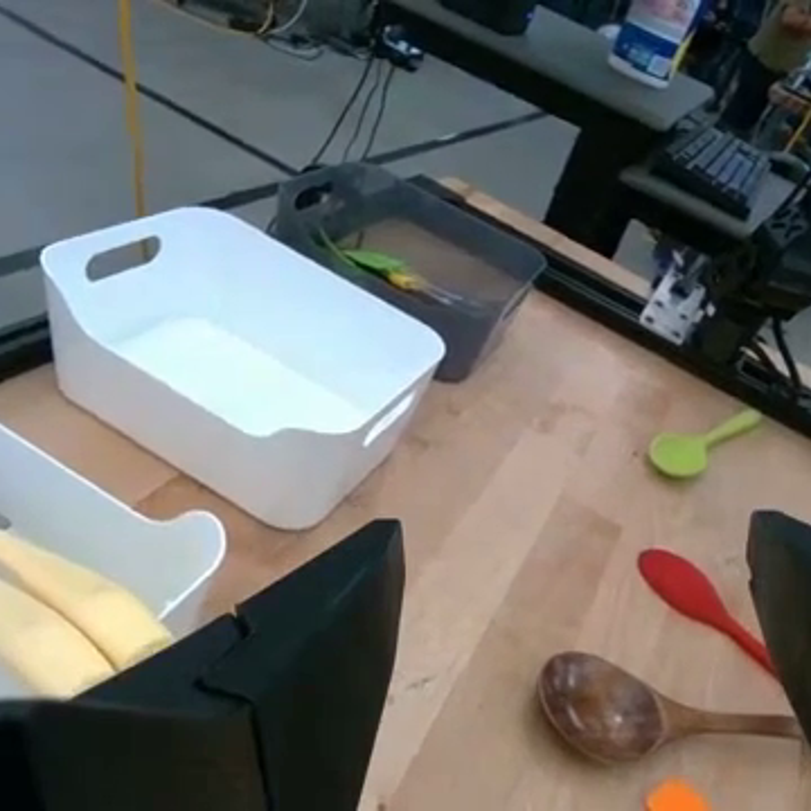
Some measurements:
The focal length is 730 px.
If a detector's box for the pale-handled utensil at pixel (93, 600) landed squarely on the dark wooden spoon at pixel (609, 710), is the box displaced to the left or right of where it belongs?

Right

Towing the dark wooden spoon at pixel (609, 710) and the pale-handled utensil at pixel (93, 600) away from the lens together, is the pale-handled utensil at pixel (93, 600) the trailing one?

Yes

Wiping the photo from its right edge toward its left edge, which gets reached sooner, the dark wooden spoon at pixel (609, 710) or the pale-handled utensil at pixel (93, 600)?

The dark wooden spoon

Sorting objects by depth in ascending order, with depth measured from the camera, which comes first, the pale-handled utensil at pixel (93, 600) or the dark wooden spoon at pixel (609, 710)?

The pale-handled utensil

